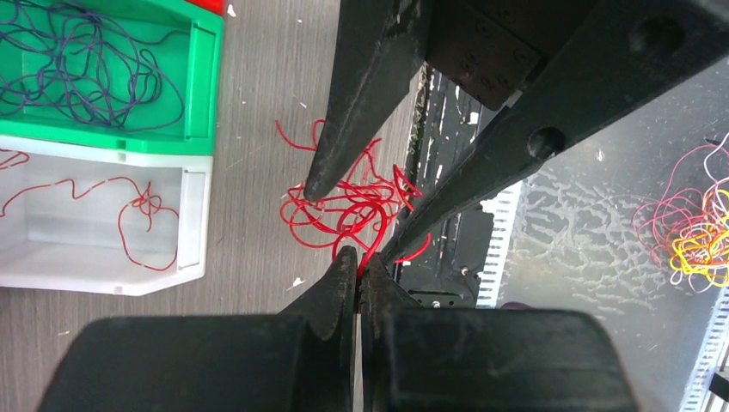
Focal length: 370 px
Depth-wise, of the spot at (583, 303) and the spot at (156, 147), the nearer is the spot at (156, 147).
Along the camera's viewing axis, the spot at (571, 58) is 7.8 cm out.
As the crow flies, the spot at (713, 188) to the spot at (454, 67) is 52.5 cm.
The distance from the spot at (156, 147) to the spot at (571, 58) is 30.2 cm.
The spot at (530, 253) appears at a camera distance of 45.1 cm.
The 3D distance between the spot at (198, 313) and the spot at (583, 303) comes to 47.3 cm.
